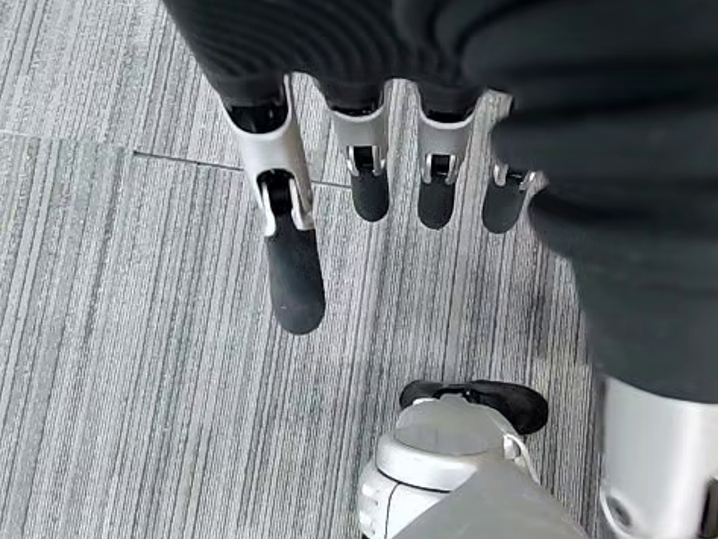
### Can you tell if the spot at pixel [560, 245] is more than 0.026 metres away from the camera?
yes

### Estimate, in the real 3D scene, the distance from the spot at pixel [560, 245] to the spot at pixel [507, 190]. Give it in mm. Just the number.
108

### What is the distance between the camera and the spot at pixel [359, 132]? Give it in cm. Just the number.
17.4

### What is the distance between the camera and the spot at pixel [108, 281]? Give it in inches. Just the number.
24.4

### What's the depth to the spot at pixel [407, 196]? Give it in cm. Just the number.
63.6

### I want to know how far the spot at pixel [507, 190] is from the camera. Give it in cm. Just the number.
16.2

